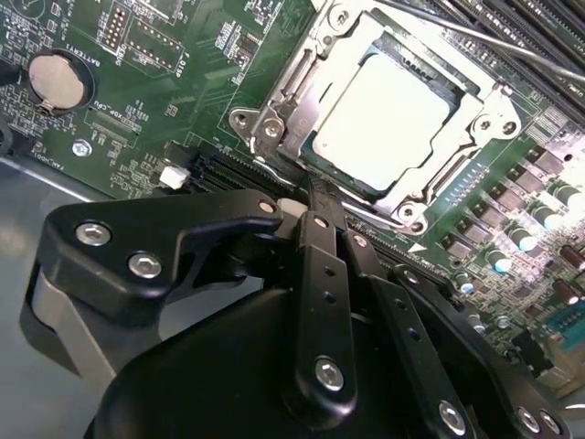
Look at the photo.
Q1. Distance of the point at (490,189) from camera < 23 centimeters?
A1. yes

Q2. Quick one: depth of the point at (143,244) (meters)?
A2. Around 0.075 meters.

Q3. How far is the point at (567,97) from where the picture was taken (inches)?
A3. The camera is 5.5 inches from the point at (567,97).

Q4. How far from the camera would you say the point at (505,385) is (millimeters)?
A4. The point at (505,385) sits about 85 millimeters away.

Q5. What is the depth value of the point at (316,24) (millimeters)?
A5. Looks like 125 millimeters.

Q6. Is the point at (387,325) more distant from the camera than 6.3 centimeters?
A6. yes

